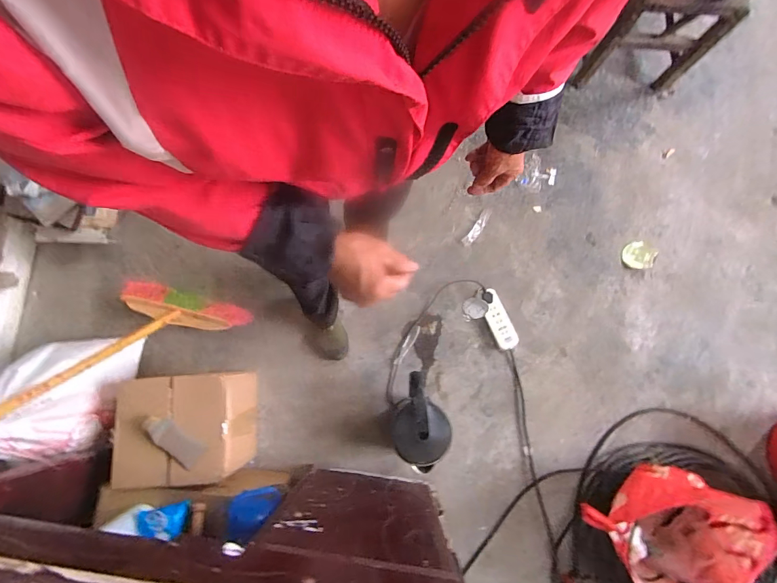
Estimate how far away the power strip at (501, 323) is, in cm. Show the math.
Edges: (485, 290), (513, 348)
Actual span ~ 19.5 cm
Apparent span = sqrt((513 - 485)**2 + (348 - 290)**2) = 64 px
Focal length ~ 370 px
Depth = focal length * actual span / apparent span = 370 * 19.5 / 64 = 112.7 cm
